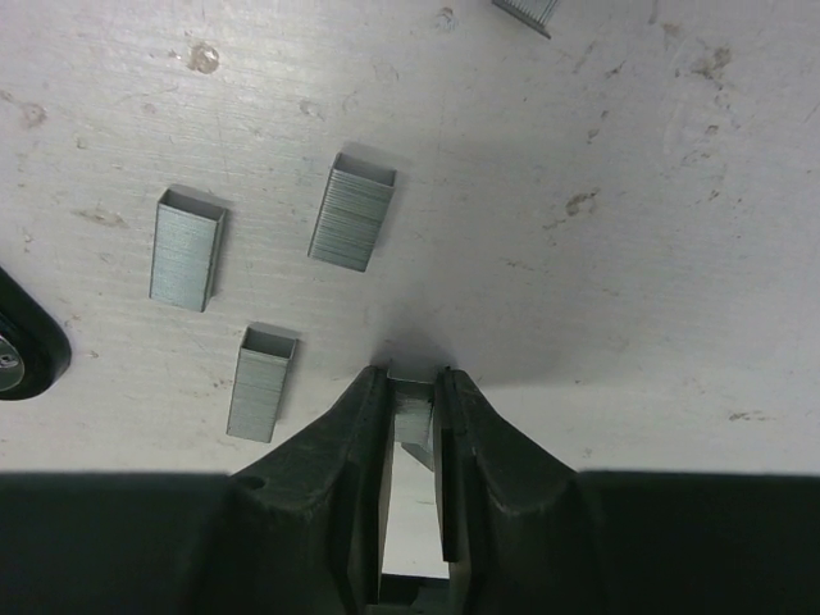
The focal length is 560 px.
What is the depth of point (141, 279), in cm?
13.1
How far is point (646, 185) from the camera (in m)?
0.113
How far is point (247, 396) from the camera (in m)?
0.146
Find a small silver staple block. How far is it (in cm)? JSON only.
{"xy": [188, 217], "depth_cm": 11.3}
